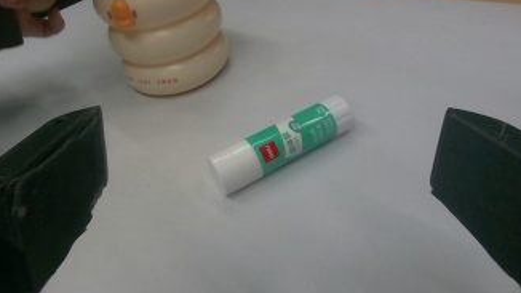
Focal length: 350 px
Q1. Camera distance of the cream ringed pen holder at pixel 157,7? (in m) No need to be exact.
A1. 0.26 m

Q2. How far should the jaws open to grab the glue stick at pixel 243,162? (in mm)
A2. 24 mm

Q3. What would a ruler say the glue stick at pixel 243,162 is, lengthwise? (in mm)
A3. 97 mm

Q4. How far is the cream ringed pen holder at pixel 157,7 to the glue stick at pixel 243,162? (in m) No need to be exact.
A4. 0.13 m

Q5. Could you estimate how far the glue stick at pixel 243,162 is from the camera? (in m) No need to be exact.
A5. 0.20 m

